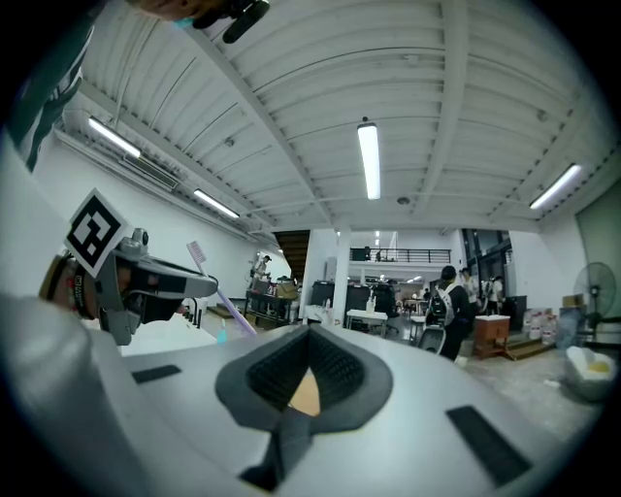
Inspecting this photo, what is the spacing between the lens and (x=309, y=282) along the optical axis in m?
3.543

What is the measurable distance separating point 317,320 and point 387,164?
2749mm

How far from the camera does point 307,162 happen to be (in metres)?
1.966

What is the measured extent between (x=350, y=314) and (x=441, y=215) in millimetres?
2790

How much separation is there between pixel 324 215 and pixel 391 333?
3135mm

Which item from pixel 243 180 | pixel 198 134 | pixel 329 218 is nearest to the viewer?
pixel 198 134

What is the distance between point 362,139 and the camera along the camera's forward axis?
1.186 m

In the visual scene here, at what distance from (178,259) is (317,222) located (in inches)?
146.91

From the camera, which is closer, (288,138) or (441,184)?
(288,138)

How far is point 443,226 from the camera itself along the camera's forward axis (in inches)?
100.12

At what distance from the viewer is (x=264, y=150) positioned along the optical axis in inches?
70.57

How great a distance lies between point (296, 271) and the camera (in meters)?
5.045

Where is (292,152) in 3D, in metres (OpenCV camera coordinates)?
(-0.266, -1.307, 1.759)

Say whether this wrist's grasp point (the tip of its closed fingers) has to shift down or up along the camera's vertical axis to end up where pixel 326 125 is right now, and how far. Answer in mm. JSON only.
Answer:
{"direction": "up", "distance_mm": 1464}

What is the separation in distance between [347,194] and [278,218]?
6.737 feet

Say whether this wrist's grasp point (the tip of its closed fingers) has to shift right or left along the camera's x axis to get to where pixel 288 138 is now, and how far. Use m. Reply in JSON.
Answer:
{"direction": "left", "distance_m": 0.293}

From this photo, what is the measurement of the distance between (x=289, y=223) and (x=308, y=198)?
3.752 feet

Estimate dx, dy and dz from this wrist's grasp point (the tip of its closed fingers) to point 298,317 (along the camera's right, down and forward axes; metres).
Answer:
(-0.324, 1.577, 3.189)

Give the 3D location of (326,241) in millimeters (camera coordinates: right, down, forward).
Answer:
(445, -262, 4538)

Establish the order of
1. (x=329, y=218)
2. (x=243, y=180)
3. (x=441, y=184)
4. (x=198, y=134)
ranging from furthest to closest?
(x=329, y=218), (x=243, y=180), (x=441, y=184), (x=198, y=134)

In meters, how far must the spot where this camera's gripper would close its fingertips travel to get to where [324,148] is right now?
2.099

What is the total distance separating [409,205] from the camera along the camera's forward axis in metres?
2.510

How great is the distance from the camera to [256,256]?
16.705ft

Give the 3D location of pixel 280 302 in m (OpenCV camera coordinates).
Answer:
(-0.691, 1.164, 3.084)

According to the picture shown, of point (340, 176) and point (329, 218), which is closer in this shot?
point (340, 176)

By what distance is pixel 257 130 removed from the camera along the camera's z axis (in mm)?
1473

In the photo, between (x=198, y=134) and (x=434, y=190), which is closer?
(x=198, y=134)
